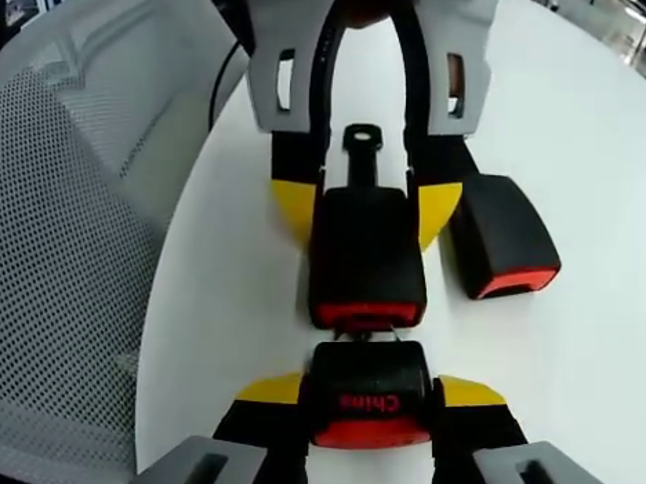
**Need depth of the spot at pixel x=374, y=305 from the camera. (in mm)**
124 mm.

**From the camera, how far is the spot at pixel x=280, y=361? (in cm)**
14.0 cm.

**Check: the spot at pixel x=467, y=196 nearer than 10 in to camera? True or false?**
True.

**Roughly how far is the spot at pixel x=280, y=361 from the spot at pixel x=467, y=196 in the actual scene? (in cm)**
13.4 cm.

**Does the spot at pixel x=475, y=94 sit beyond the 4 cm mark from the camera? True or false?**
True.

